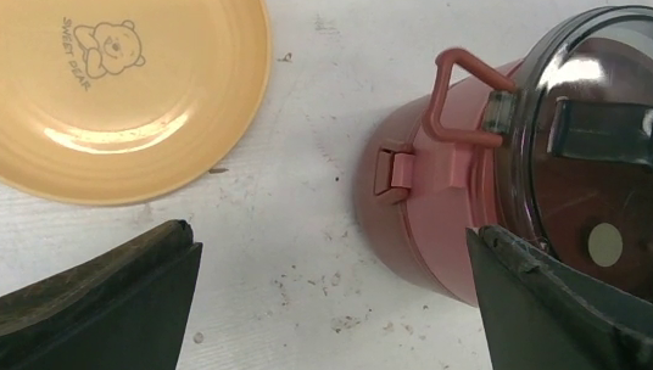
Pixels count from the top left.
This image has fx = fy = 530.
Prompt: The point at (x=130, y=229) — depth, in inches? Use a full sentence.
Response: Along the camera's viewing axis, the point at (x=130, y=229) is 13.3 inches out.

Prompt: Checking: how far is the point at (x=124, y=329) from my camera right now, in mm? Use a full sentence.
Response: In camera coordinates, the point at (x=124, y=329) has a depth of 106 millimeters.

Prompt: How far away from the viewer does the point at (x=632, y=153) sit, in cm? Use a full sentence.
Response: The distance between the lens and the point at (x=632, y=153) is 19.8 centimeters.

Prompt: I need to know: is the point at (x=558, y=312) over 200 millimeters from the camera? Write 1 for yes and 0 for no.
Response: 0

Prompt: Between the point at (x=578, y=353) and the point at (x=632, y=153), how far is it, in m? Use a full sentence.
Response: The direct distance between the point at (x=632, y=153) and the point at (x=578, y=353) works out to 0.149 meters.

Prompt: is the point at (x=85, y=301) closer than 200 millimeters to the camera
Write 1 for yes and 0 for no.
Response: 1

